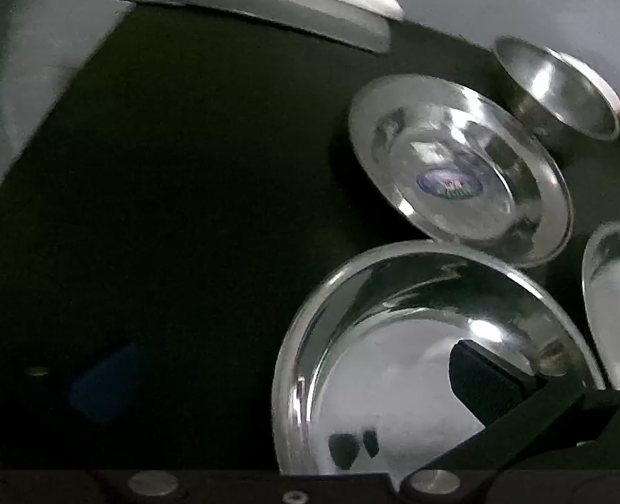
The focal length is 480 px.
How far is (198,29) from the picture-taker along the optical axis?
328 mm

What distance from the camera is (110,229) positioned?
21.0 cm

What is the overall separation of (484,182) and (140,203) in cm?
21.8

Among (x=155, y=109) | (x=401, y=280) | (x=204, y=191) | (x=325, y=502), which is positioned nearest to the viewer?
(x=325, y=502)

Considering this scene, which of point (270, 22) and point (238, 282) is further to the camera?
point (270, 22)

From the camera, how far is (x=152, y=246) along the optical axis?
212 millimetres

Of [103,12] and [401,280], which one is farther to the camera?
[103,12]

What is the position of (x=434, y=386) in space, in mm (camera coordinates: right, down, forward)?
(56, 60, 205)

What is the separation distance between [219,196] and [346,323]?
3.64 inches

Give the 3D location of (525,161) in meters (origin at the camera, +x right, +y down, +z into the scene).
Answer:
(0.151, -0.062, 0.308)

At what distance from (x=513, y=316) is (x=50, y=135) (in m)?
0.264

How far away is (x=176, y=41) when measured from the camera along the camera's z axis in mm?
313

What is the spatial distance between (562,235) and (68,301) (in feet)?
0.885

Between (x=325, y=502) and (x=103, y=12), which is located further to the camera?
(x=103, y=12)

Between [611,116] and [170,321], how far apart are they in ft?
1.236

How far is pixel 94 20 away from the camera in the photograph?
1.467 ft

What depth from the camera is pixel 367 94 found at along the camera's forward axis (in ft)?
0.933

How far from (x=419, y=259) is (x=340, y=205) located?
61mm

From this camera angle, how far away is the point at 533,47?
0.361 m

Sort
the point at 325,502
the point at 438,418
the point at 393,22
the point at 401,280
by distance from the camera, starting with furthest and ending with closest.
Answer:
the point at 393,22, the point at 401,280, the point at 438,418, the point at 325,502

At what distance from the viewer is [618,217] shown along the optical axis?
13.24 inches

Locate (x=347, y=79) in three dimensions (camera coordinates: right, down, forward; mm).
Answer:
(28, -126, 336)

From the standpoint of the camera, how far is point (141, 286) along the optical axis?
0.654 ft
